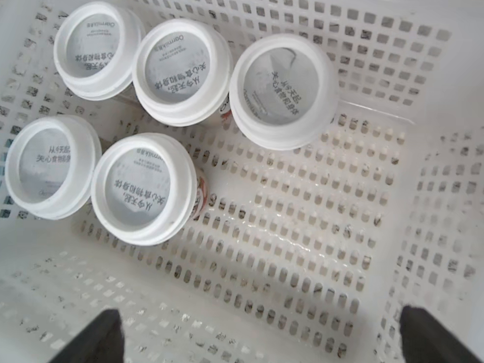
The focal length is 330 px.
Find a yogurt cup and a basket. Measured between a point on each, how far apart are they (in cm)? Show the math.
Yogurt cup: pixel (282, 90), depth ≈ 20.7 cm
Basket: pixel (347, 227), depth ≈ 26.2 cm
Offset across the image ≈ 10.9 cm
Depth offset = 26.2 − 20.7 = 5.5 cm
Distance = √(offset across the image² + depth offset²) = √(10.9² + 5.5²) = 12.2 cm
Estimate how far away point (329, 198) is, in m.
0.268
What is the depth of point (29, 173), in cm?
23.5
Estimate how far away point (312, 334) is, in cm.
25.1
